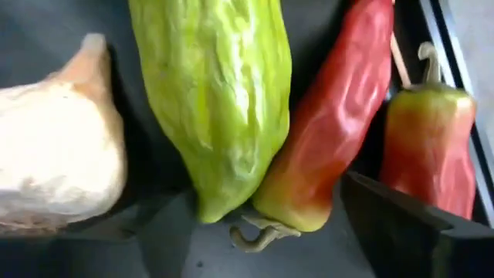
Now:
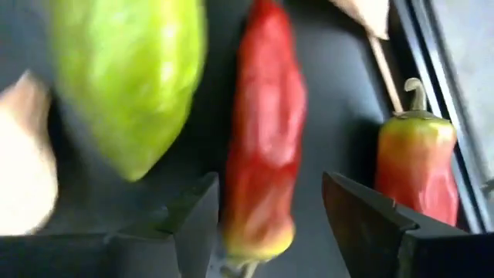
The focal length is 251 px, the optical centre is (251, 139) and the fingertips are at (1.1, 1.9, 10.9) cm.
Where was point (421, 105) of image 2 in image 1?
[435, 75]
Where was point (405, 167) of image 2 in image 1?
[418, 148]
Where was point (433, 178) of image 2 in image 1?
[449, 159]
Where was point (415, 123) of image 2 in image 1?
[429, 97]
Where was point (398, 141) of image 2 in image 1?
[410, 119]
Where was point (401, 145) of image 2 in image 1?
[413, 123]
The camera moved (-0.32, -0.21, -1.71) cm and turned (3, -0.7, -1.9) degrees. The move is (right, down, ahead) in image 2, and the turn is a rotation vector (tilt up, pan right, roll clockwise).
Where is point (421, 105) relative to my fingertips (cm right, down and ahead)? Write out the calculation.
Same point in image 1: (435, 75)
Lens distortion: small
Corrected for the turn = (435, 75) rotated by (-3, 0.7, 1.9) degrees = (439, 94)
Disparity in x = 439 - 421 = 18 px
Pixels from centre = 439 - 251 = 188 px
Depth = (focal length · move right - pixels from centre · move ahead) / disparity = (251 · (-0.32) - 188 · (-1.71)) / 18 = (-80.32 - (-321.48)) / 18 = 241.16 / 18 = 13.4 cm
Right of the camera = (x - centre x) · depth / focal length = (421 - 251) · 13.4 / 251 = 9.1 cm
Down from the camera = (y - centre y) · depth / focal length = (105 - 139) · 13.4 / 251 = -1.8 cm
From the fingertips = (right, down, depth) - fingertips = (9.1, -1.8, 13.4) - (1.1, 1.9, 10.9) = (8.0, -3.7, 2.5) cm
Between the fingers? no
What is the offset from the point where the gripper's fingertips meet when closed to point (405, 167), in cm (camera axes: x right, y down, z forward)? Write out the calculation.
Same point in image 1: (418, 148)
Lens distortion: small
Corrected for the turn = (418, 148) rotated by (-3, 0.7, 1.9) degrees = (423, 167)
Disparity in x = 423 - 405 = 18 px
Pixels from centre = 423 - 251 = 172 px
Depth = (focal length · move right - pixels from centre · move ahead) / disparity = (251 · (-0.32) - 172 · (-1.71)) / 18 = (-80.32 - (-294.12)) / 18 = 213.8 / 18 = 11.9 cm
Right of the camera = (x - centre x) · depth / focal length = (405 - 251) · 11.9 / 251 = 7.3 cm
Down from the camera = (y - centre y) · depth / focal length = (167 - 139) · 11.9 / 251 = 1.3 cm
From the fingertips = (right, down, depth) - fingertips = (7.3, 1.3, 11.9) - (1.1, 1.9, 10.9) = (6.2, -0.6, 1.0) cm
Between the fingers? no
